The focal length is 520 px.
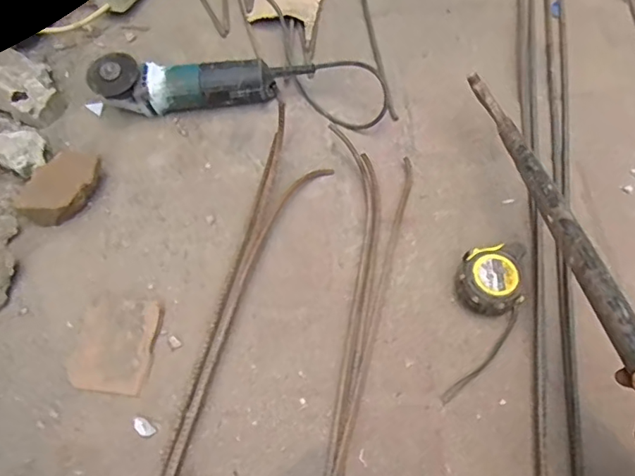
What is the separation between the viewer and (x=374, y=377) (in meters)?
0.561

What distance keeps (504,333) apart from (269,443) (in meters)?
0.285

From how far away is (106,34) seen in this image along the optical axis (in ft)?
2.943

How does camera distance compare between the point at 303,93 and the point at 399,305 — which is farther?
the point at 303,93

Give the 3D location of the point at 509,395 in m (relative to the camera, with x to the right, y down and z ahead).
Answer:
(0.205, 0.168, 0.554)

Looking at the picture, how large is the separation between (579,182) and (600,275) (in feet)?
0.885

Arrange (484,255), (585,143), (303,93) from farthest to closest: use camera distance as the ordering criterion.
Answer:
(303,93)
(585,143)
(484,255)

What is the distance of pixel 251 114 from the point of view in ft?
2.552

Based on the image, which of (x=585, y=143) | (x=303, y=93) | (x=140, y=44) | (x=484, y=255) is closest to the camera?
(x=484, y=255)

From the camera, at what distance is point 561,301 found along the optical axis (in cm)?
59.0

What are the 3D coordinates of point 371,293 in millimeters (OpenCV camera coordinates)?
(63, 65, 615)

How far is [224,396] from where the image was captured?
574 mm

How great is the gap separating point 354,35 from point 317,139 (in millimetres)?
232

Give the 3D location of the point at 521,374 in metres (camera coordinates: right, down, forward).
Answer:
(0.220, 0.148, 0.562)

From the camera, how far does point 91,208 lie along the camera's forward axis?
0.724 metres

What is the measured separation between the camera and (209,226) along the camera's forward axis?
0.691 metres

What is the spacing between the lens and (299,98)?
791 millimetres

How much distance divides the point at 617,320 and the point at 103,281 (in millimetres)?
567

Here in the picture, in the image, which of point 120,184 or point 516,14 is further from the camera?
point 516,14

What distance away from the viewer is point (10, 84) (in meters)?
0.769

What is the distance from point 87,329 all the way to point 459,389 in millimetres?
435

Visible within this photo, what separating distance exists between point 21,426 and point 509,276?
561mm

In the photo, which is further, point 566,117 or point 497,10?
point 497,10
